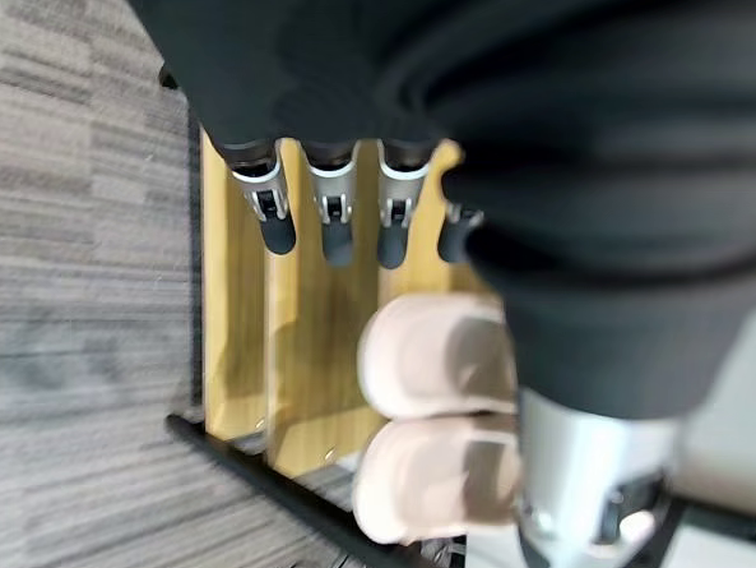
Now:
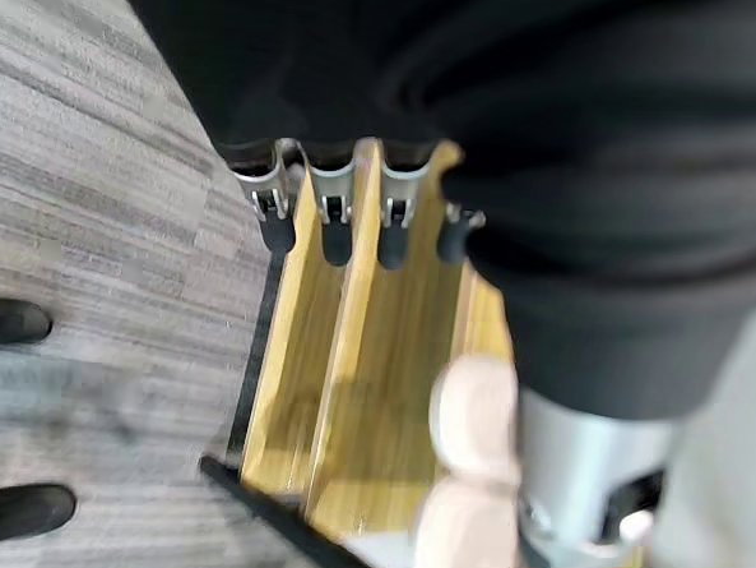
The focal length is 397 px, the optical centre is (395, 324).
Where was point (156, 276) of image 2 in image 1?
[56, 240]
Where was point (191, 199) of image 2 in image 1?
[73, 139]
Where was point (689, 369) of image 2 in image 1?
on the gripper
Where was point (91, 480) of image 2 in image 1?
[55, 461]
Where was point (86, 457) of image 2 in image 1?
[42, 441]
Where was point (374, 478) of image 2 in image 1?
[335, 410]
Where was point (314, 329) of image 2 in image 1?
[252, 272]
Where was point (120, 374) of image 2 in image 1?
[51, 354]
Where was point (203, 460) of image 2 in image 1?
[168, 418]
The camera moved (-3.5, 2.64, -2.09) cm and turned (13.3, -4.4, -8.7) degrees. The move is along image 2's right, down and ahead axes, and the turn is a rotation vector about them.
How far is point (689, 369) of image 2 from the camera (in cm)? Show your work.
Same point in image 1: it moves with the camera, so can't triangulate
Depth by eye ≈ 5.6 cm
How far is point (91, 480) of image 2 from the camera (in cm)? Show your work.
Same point in image 1: (55, 461)
Lens distortion: small
Without the rotation = (55, 461) rotated by (-13.3, 4.4, 8.7) degrees = (52, 506)
Shift in x = 52 − 91 = -39 px
Pixels from centre = 52 − 395 = -343 px
Depth = (focal length × move right − pixels from centre × move ahead) / shift = (397 × (-3.5) − (-343) × (-2.09)) / (-39) = (-1389.5 − 716.87) / (-39) = -2106.37 / (-39) = 54.0 cm
